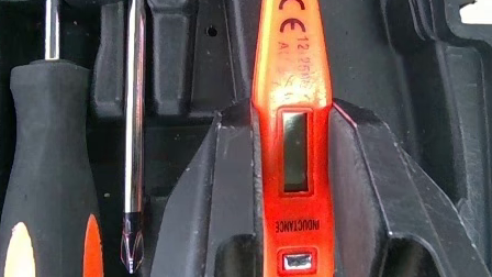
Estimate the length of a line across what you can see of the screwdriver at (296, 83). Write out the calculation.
Real size ≈ 1.6 cm
Opposite edges: (253, 84), (329, 83)
Size in the image = √((329 − 253)² + (84 − 83)²) = 76 px
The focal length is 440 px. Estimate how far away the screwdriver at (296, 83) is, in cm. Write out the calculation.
Distance = focal length × real size ÷ size in the image = 440 × 1.6 ÷ 76 = 9.3 cm
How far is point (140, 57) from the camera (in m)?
0.12
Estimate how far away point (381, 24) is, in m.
0.14
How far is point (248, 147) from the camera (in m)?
0.07
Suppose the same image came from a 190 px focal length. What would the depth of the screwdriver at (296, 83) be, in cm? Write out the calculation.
Distance = focal length × real size ÷ size in the image = 190 × 1.6 ÷ 76 = 4.0 cm
